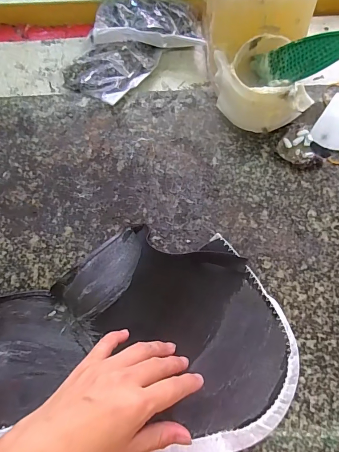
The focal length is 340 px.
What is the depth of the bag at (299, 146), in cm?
37.4
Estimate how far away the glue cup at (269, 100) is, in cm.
36.9
